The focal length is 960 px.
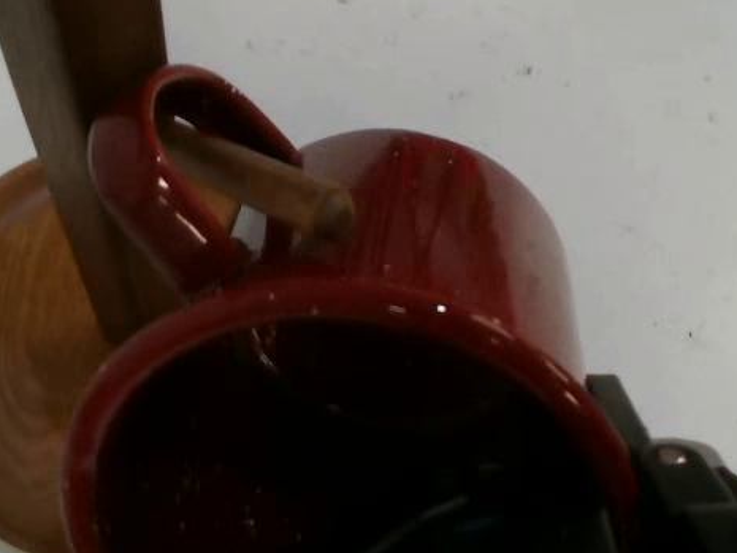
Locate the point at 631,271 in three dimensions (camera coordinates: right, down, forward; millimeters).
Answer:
(98, -2, 353)

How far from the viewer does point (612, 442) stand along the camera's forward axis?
0.135 meters

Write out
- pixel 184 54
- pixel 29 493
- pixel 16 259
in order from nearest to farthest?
1. pixel 29 493
2. pixel 16 259
3. pixel 184 54

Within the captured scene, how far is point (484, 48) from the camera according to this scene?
1.281ft

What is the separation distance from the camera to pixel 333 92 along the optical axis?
1.225 feet

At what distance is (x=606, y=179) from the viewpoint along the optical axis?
0.369 metres

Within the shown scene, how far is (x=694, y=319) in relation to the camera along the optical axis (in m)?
0.347

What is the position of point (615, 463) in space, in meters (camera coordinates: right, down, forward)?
(0.035, 0.026, 0.135)

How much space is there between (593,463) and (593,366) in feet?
0.676

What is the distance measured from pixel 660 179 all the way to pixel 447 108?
3.46 inches

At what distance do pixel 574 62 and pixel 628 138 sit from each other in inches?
1.60

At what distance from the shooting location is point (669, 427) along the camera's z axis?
12.90 inches

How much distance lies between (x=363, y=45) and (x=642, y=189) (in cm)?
12.4

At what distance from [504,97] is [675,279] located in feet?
0.323

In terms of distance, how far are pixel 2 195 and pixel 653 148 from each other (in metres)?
0.243

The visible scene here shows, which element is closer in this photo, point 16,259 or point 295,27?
point 16,259

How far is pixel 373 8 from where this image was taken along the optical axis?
0.393 metres

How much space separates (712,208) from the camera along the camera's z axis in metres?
0.369

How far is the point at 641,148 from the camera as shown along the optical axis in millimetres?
378

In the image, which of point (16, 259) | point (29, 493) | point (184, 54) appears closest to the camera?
point (29, 493)

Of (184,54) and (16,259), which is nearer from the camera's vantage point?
(16,259)

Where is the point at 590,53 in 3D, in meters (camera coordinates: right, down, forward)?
(0.092, -0.093, 0.396)
